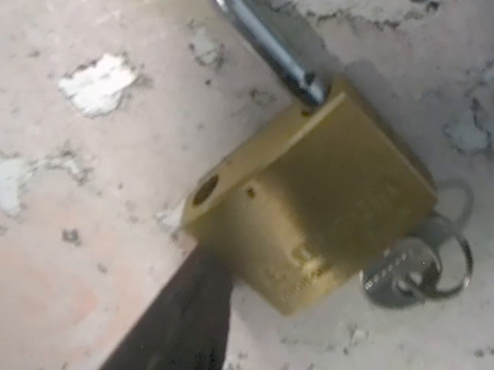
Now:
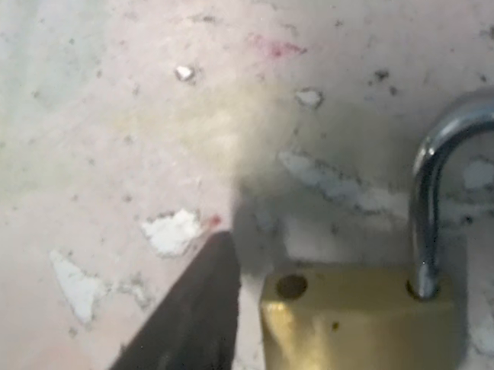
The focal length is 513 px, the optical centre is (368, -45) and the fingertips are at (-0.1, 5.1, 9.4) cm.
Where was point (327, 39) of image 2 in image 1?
out of view
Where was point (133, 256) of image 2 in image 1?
[55, 123]
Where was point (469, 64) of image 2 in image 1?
out of view
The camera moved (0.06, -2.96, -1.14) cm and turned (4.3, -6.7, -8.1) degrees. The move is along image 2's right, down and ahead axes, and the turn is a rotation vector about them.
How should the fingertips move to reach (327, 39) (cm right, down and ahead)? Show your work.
In image 1: out of view, so can't triangulate
Depth by eye ~ 8.9 cm
Right of the camera = (x - centre x) * depth / focal length = (327 - 368) * 8.9 / 513 = -0.7 cm
Down from the camera = (y - centre y) * depth / focal length = (39 - (-45)) * 8.9 / 513 = 1.5 cm
Offset = (right, down, depth) - fingertips = (-0.7, 1.5, 8.9) - (-0.1, 5.1, 9.4) = (-0.6, -3.6, -0.5) cm
Between the fingers? no
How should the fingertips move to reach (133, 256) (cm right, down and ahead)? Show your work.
In image 1: (55, 123)
Lens distortion: small
Without the rotation = (55, 123) rotated by (-4.3, 6.7, 8.1) degrees = (104, 114)
Shift in y = 114 - 256 = -142 px
Pixels from centre = 114 - (-45) = 159 px
Depth = (focal length * move down - pixels from centre * move ahead) / shift = (513 * (-2.96) - 159 * (-1.14)) / (-142) = (-1518.48 - (-181.26)) / (-142) = -1337.22 / (-142) = 9.4 cm
Right of the camera ~ -4.3 cm
Down from the camera ~ 5.1 cm
Offset = (right, down, depth) - fingertips = (-4.3, 5.1, 9.4) - (-0.1, 5.1, 9.4) = (-4.2, 0.0, 0.0) cm
Between the fingers? maybe
